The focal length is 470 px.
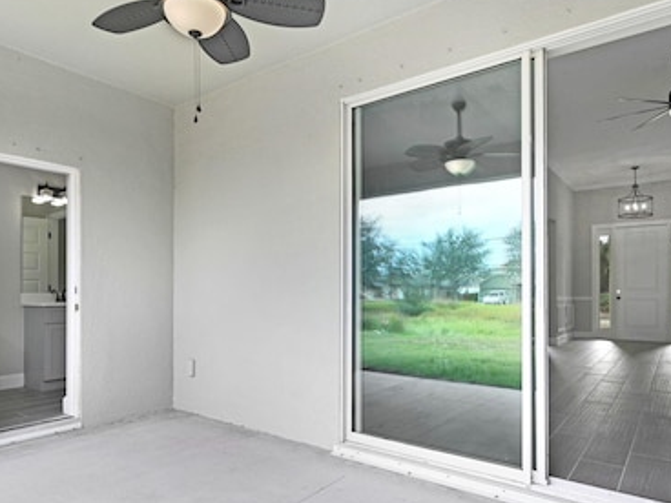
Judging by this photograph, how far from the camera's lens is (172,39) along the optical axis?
3.24m

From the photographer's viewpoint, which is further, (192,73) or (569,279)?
(569,279)

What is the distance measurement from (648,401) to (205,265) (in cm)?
420

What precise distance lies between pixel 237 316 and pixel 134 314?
98cm

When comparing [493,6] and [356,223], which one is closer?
[493,6]

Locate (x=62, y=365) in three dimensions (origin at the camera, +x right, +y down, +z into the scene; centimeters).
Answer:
(-293, 123, 481)

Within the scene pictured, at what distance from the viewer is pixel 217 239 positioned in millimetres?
3994

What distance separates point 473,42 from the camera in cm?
280

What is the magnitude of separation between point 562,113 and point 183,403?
502cm

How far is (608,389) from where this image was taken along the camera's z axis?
16.0ft

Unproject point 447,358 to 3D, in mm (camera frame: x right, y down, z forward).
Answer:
(681, 663, 2860)

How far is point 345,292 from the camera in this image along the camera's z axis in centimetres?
321

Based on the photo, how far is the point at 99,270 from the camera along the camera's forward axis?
12.4 ft

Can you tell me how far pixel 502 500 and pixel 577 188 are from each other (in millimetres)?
8576

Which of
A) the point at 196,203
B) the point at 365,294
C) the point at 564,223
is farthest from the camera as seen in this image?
the point at 564,223

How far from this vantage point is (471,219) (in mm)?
2799

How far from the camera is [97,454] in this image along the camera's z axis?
118 inches

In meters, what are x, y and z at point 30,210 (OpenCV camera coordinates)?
(-3.53, -0.46, 5.23)

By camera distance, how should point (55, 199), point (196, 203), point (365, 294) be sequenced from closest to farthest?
point (365, 294)
point (196, 203)
point (55, 199)

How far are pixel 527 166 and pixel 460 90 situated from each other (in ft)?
2.18

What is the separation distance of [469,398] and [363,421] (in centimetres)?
75

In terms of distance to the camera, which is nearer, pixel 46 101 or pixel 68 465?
pixel 68 465

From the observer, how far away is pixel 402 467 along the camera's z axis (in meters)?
2.78
